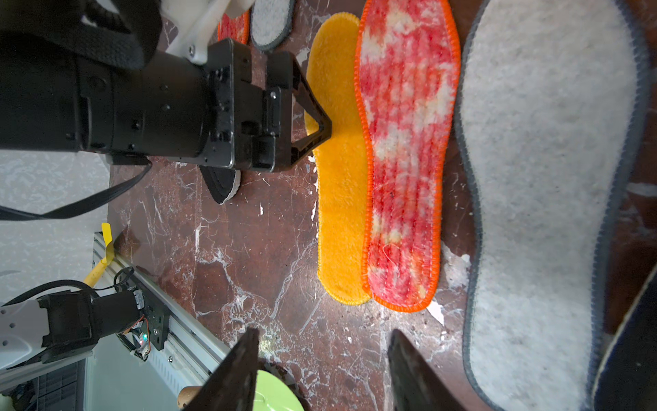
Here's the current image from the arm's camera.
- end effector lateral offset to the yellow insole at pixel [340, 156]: Right by 16 millimetres
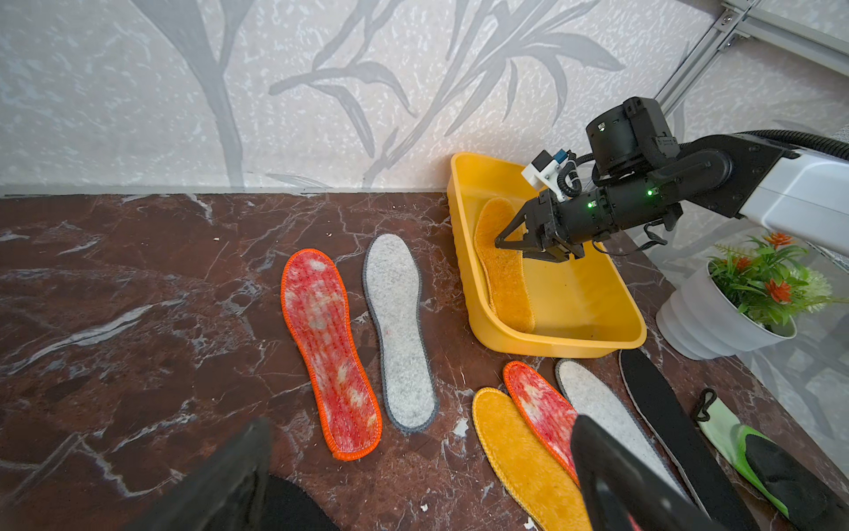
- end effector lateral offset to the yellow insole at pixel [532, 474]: Right by 113 millimetres
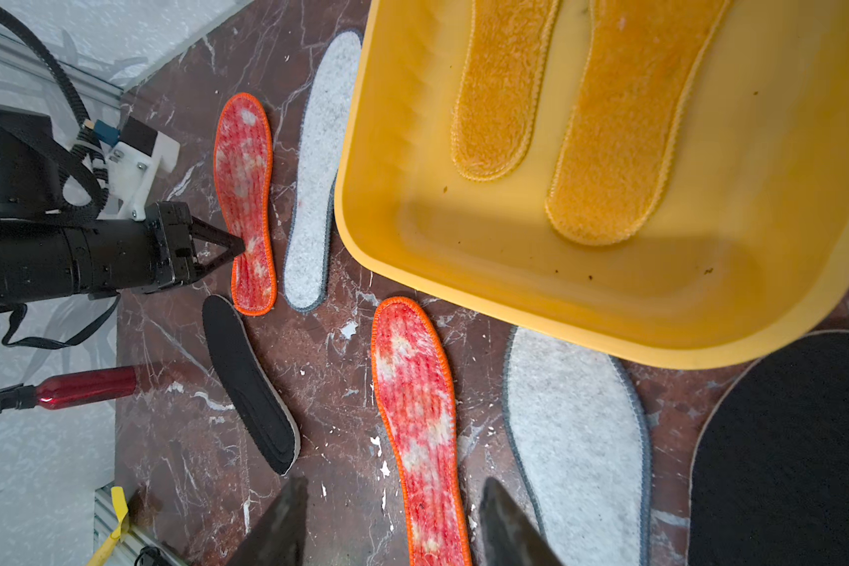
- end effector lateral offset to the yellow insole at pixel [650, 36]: Right by 149 millimetres
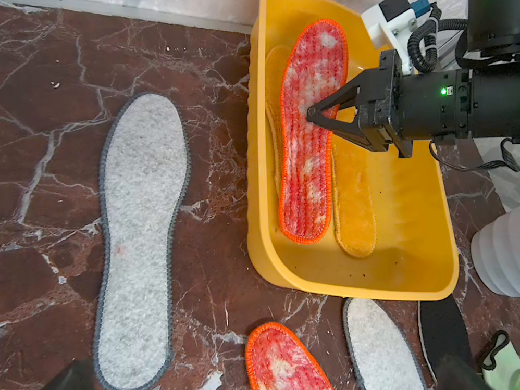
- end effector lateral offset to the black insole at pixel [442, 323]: Right by 217 millimetres
